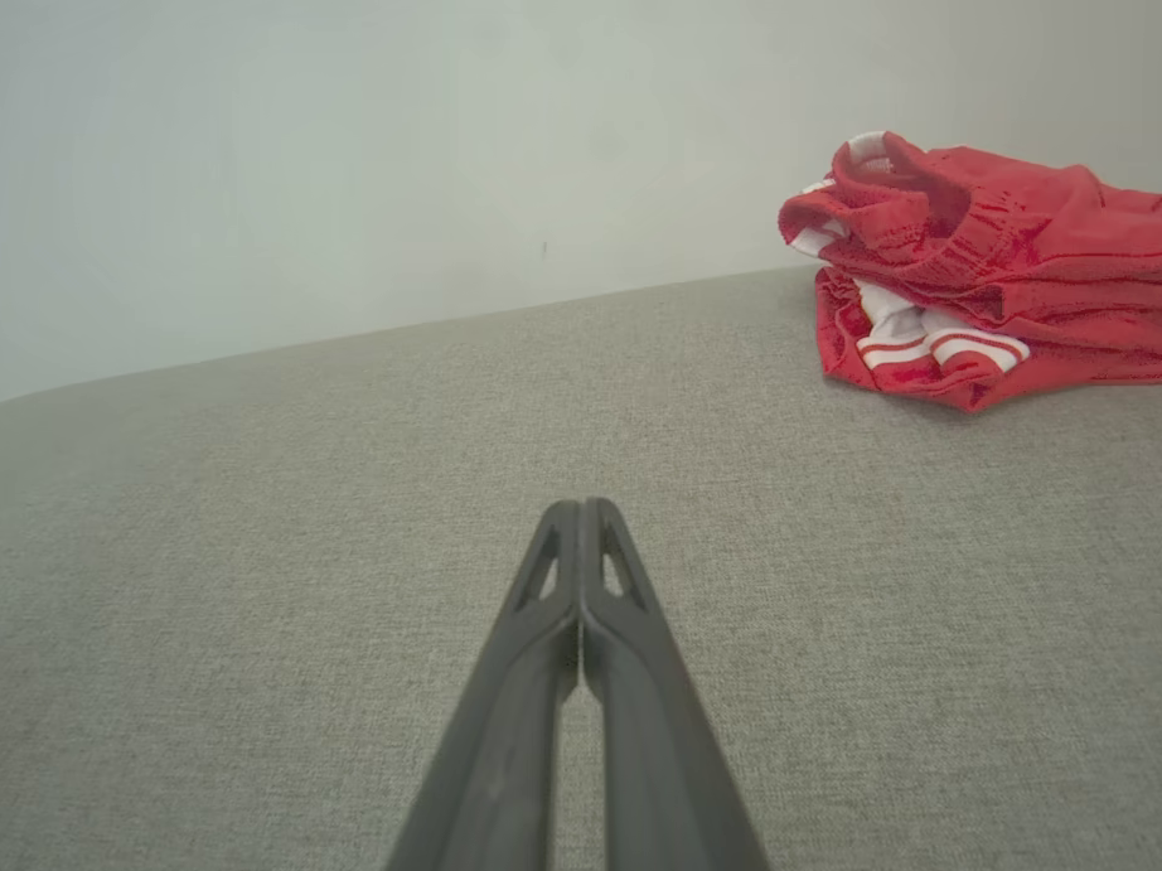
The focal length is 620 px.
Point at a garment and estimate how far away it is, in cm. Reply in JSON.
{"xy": [1021, 279], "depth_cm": 22.4}
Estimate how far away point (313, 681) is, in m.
0.20
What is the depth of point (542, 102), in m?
0.52
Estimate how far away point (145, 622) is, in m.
0.23
